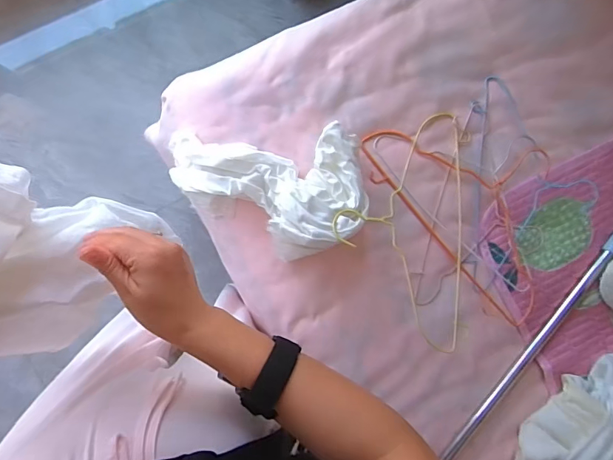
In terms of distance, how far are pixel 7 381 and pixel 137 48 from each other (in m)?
0.971

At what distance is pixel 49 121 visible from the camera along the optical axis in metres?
1.161

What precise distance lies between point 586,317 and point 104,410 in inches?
31.94

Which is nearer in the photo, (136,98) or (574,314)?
(574,314)

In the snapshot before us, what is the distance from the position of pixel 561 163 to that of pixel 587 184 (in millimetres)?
56

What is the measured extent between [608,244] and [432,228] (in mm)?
319

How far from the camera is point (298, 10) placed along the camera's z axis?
3.859ft

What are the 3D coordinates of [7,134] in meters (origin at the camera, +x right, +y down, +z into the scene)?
(-0.796, -0.255, 1.135)

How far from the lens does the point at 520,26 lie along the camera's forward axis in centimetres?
76.8

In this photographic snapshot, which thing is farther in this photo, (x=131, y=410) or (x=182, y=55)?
(x=182, y=55)

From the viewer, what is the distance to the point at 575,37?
2.492 feet

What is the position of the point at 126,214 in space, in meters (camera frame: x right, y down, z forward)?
(-0.204, -0.018, 0.485)

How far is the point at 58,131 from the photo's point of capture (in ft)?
3.814

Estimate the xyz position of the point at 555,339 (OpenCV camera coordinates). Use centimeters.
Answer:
(46.3, 20.3, 82.0)

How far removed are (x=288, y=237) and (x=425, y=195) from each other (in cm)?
27.2

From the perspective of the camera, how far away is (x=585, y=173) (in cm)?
79.0

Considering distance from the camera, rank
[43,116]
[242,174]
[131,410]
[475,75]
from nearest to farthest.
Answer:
[131,410] → [242,174] → [475,75] → [43,116]

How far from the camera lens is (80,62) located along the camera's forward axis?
1.170 m

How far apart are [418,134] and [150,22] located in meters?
0.837

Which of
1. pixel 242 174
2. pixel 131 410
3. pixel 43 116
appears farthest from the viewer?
pixel 43 116

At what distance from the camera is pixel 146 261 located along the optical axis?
1.103 ft

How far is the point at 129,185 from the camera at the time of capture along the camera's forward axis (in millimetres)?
1163

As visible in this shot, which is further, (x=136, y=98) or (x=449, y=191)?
(x=136, y=98)
